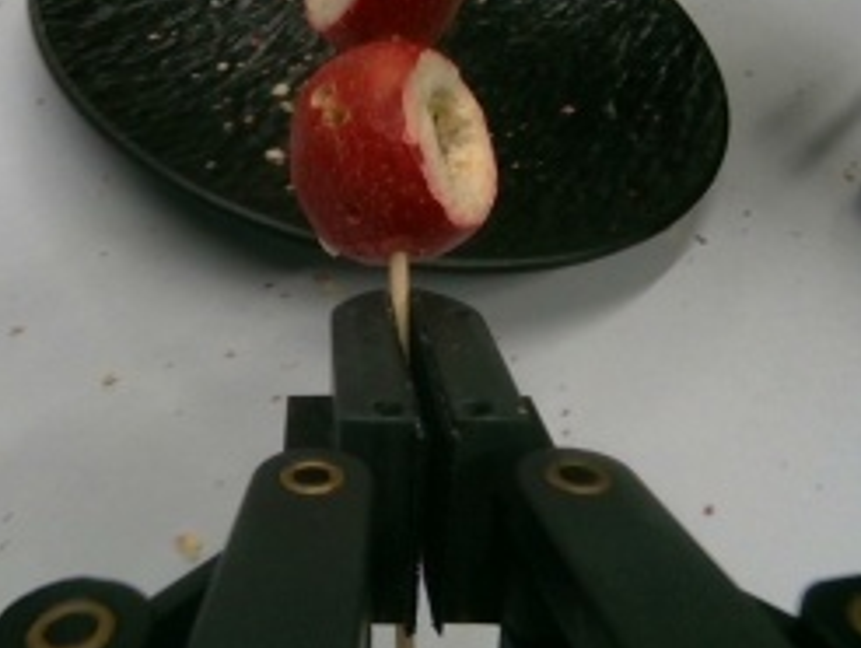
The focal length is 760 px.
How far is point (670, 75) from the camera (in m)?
0.239
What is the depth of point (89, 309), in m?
0.173
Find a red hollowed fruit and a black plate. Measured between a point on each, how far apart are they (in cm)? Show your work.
Red hollowed fruit: pixel (390, 141), depth ≈ 8.1 cm
Black plate: pixel (180, 43), depth ≈ 21.8 cm
Difference in the image plane ≈ 7.6 cm
Depth difference = 21.8 - 8.1 = 13.7 cm
Distance = √(difference in the image plane² + depth difference²) = √(7.6² + 13.7²) = 15.7 cm
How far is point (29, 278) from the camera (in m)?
0.176
